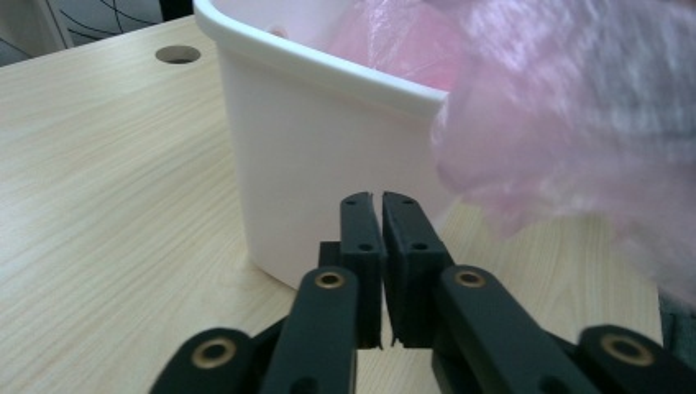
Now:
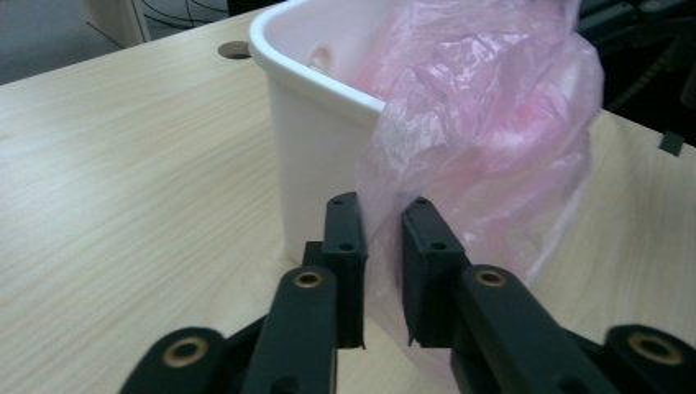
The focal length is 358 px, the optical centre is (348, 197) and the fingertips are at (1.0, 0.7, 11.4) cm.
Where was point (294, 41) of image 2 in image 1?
[250, 16]
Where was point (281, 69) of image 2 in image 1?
[238, 37]
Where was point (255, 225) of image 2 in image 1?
[212, 236]
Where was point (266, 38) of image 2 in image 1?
[216, 6]
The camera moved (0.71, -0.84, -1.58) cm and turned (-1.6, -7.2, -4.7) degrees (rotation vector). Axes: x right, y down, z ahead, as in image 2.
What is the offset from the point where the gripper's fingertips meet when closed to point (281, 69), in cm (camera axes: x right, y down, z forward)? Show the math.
In image 1: (238, 37)
Lens distortion: small
Corrected for the turn = (238, 37) rotated by (1.6, 7.2, 4.7) degrees = (298, 23)
Parallax in y = 23 - 69 = -46 px
Pixels from centre = 23 - 197 = -174 px
Depth = (focal length * move down - pixels from centre * move ahead) / parallax = (358 * (-0.84) - (-174) * (-1.58)) / (-46) = (-300.72 - 274.92) / (-46) = -575.64 / (-46) = 12.5 cm
Right of the camera = (x - centre x) * depth / focal length = (281 - 348) * 12.5 / 358 = -2.3 cm
Down from the camera = (y - centre y) * depth / focal length = (69 - 197) * 12.5 / 358 = -4.5 cm
Offset = (right, down, depth) - fingertips = (-2.3, -4.5, 12.5) - (1.0, 0.7, 11.4) = (-3.3, -5.2, 1.1) cm
Would the fingertips close on that exact spot? no
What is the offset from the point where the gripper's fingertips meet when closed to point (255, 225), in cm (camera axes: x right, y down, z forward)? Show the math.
In image 1: (212, 236)
Lens distortion: small
Corrected for the turn = (212, 236) rotated by (1.6, 7.2, 4.7) degrees = (259, 216)
Parallax in y = 216 - 225 = -9 px, too small to triangulate
Estimated depth ≈ 27.2 cm
Right of the camera = (x - centre x) * depth / focal length = (255 - 348) * 27.2 / 358 = -7.1 cm
Down from the camera = (y - centre y) * depth / focal length = (225 - 197) * 27.2 / 358 = 2.1 cm
Offset = (right, down, depth) - fingertips = (-7.1, 2.1, 27.2) - (1.0, 0.7, 11.4) = (-8.1, 1.4, 15.8) cm
Would the fingertips close on that exact spot? no
